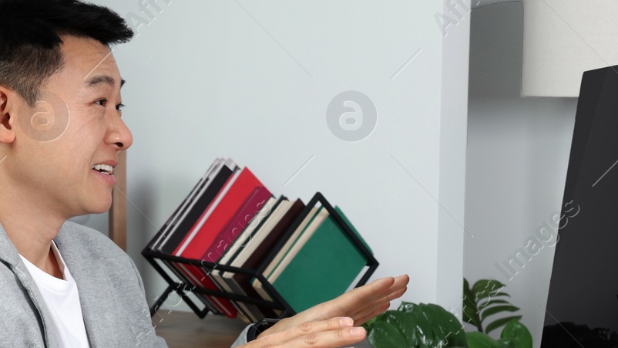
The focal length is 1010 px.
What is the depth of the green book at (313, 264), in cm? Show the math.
Edges: (351, 240), (288, 304)
True span ≈ 20.0 cm
Apparent span = sqrt((351 - 288)^2 + (304 - 240)^2) = 90 px
Depth = focal length * true span / apparent span = 1010 * 20.0 / 90 = 224.4 cm
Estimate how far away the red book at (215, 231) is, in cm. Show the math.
Edges: (244, 167), (207, 300)
True span ≈ 32.7 cm
Apparent span = sqrt((244 - 207)^2 + (300 - 167)^2) = 138 px
Depth = focal length * true span / apparent span = 1010 * 32.7 / 138 = 239.3 cm
